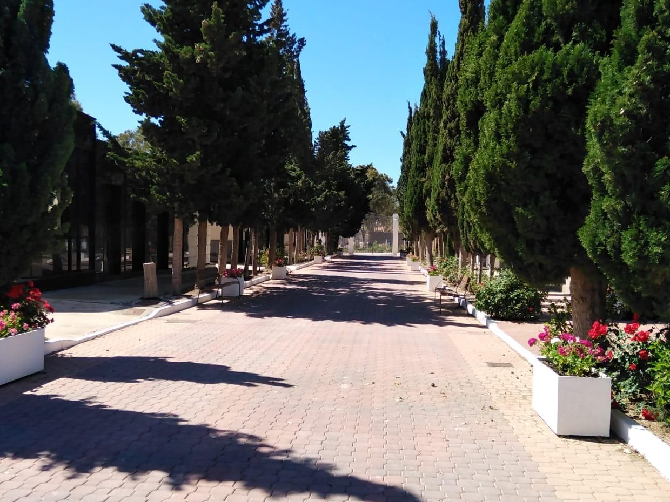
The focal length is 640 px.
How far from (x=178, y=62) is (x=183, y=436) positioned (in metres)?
14.2

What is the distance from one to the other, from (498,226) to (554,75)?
73.8 inches

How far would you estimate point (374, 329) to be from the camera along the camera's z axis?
548 inches

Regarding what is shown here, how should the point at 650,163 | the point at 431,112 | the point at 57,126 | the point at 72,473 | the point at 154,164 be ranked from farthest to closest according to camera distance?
the point at 431,112
the point at 154,164
the point at 57,126
the point at 650,163
the point at 72,473

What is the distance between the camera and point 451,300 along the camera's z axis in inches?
807

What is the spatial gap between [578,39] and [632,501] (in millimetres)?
5234

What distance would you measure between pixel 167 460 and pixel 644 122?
522 cm

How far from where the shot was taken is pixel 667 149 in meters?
5.97

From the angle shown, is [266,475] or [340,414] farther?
[340,414]

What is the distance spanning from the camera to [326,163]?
4179cm

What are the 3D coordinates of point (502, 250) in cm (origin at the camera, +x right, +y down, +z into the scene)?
(213, 0, 819)

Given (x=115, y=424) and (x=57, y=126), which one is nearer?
(x=115, y=424)

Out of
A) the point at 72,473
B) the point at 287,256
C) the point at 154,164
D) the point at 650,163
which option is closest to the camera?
the point at 72,473

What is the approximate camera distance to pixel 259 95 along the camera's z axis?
1830 centimetres

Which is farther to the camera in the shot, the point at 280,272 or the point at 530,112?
the point at 280,272

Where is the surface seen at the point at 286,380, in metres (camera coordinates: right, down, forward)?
(-0.65, 1.72, 8.50)

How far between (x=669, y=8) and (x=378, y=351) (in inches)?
267

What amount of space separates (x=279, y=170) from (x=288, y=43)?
11.9m

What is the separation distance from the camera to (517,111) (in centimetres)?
752

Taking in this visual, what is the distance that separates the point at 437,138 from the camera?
83.3 ft

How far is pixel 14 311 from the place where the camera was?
8.41m

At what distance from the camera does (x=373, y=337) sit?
42.0 ft

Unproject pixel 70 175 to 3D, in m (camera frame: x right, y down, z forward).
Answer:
(-8.38, -2.38, 20.24)
